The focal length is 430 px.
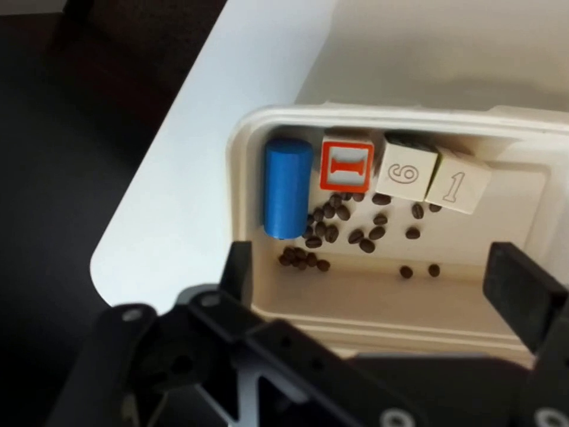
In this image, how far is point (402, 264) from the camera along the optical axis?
0.321 m

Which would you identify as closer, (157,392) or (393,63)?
(157,392)

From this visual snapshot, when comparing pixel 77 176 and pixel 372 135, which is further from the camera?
pixel 77 176

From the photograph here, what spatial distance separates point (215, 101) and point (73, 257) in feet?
1.621

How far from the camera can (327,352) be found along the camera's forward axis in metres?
0.088

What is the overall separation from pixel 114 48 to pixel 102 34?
4.9cm

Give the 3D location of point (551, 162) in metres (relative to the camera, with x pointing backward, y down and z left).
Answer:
(-0.274, -0.032, -0.168)

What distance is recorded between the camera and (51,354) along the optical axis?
775mm

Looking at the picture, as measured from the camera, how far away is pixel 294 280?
1.055ft

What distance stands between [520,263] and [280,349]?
91 mm

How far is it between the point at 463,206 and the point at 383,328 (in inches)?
4.09

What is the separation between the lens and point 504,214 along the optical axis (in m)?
0.295

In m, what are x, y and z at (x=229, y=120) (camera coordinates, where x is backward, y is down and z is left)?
(-0.288, -0.061, 0.036)

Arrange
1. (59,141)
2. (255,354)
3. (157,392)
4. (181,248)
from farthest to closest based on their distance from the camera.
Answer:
(59,141) → (181,248) → (157,392) → (255,354)

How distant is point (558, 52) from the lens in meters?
0.250

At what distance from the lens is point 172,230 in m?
0.333

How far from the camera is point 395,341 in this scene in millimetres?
303

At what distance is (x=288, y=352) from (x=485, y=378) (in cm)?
4.1

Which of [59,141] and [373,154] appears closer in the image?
[373,154]

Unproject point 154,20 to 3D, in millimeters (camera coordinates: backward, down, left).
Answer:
(-1034, -458, 307)

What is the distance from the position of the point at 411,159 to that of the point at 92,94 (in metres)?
0.527

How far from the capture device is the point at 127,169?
0.602 m

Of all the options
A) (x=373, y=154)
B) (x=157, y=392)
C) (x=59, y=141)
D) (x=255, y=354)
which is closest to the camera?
(x=255, y=354)
